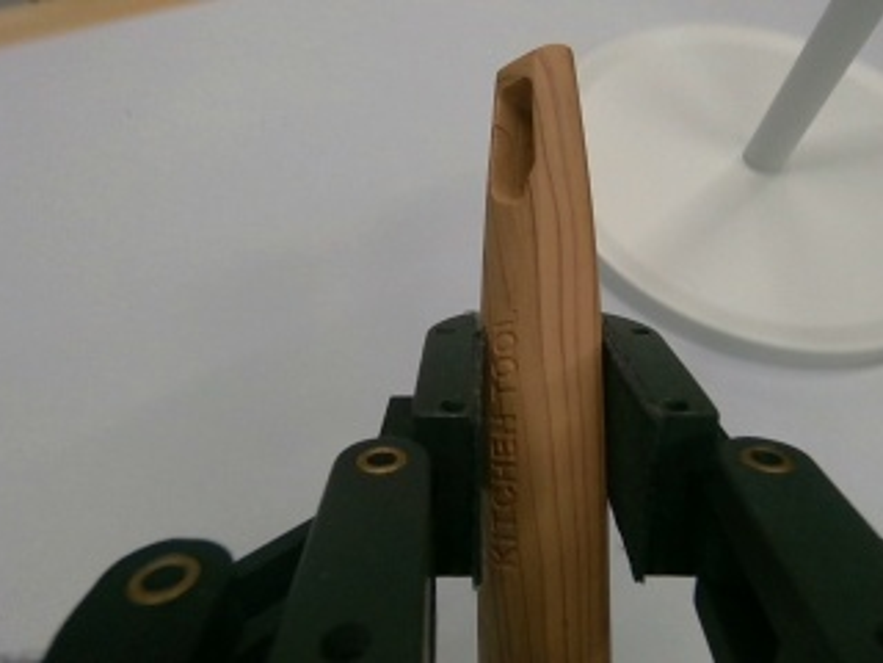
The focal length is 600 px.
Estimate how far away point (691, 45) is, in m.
0.328
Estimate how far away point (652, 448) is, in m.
0.075
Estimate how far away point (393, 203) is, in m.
0.271
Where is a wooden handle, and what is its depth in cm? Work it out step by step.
Location: (539, 343)
Endpoints: (487, 353), (600, 353)
Apparent size = 600 - 487 = 113 px
Actual size: about 1.7 cm
Distance from the camera = focal length * actual size / apparent size = 600 * 1.7 / 113 = 9.0 cm
